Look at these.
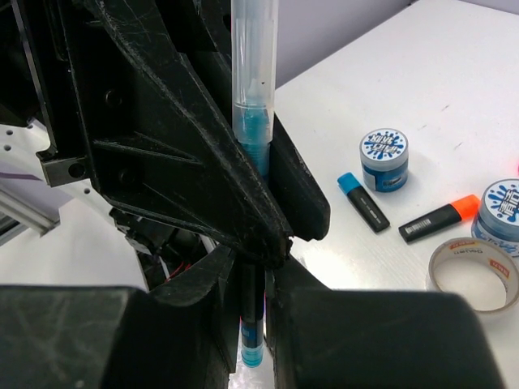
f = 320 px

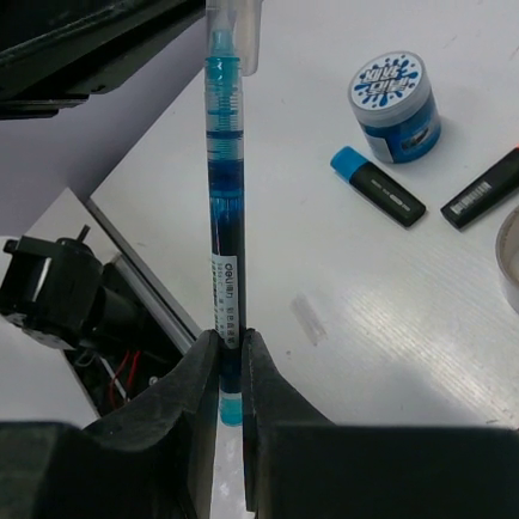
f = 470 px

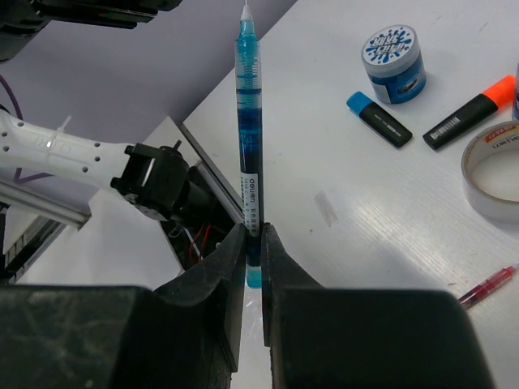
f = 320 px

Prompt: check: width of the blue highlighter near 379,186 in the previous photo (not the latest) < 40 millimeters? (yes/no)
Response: yes

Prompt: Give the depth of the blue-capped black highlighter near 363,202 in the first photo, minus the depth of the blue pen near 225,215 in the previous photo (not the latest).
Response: 326 millimeters

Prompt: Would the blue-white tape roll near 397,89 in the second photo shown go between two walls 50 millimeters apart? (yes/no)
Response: no

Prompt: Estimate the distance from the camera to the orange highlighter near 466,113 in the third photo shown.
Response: ~342 millimeters

